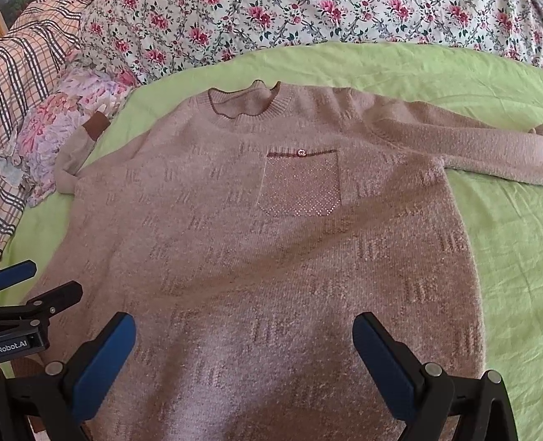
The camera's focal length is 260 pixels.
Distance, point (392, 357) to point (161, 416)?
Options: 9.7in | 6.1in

6.1in

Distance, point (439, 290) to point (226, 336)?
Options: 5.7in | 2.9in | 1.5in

5.7in

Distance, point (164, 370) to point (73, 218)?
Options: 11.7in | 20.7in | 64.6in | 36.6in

11.7in

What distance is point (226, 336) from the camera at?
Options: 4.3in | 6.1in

6.1in

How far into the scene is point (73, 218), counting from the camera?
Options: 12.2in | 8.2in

12.2in

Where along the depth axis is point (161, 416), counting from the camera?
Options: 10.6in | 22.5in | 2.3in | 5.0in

5.0in

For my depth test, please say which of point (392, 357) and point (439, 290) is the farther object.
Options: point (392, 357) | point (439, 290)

point (439, 290)

